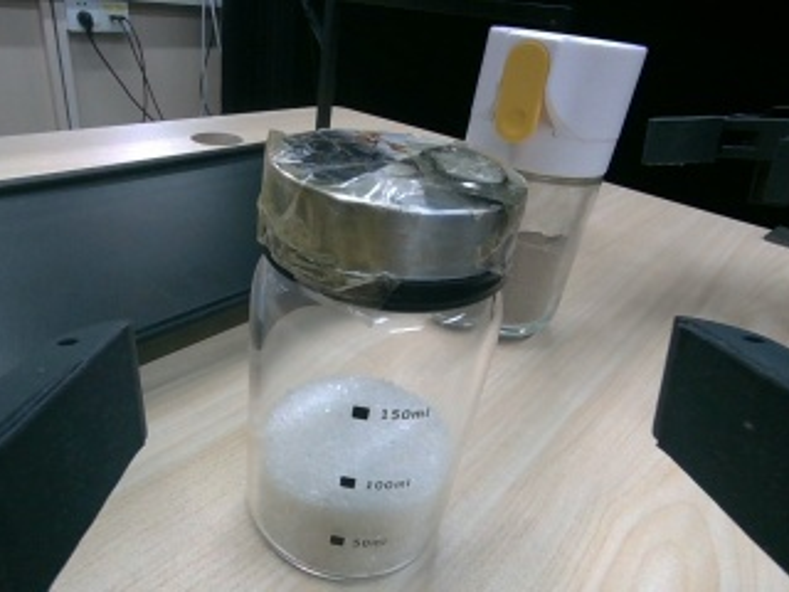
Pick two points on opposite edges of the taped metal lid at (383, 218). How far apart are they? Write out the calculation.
Actual size: about 5.5 cm
Edge pixels: (259, 200), (510, 238)
Size in the image = sqrt((510 - 259)^2 + (238 - 200)^2) = 254 px
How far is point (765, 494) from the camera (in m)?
0.071
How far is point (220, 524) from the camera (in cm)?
16.0
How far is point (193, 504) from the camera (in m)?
0.165
